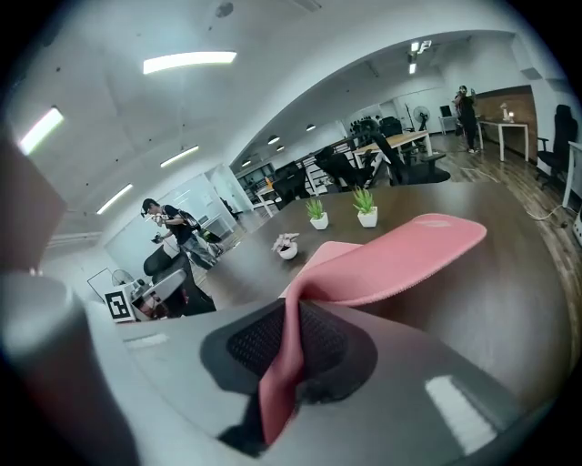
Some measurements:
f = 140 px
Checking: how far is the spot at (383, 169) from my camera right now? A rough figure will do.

2.85 m

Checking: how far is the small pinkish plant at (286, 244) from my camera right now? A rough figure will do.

0.41 m

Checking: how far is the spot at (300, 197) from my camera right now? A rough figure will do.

2.07 m

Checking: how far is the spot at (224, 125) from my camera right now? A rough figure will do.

3.38 m

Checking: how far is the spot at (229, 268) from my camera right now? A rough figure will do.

0.61 m

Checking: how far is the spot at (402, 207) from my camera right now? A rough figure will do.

0.39 m

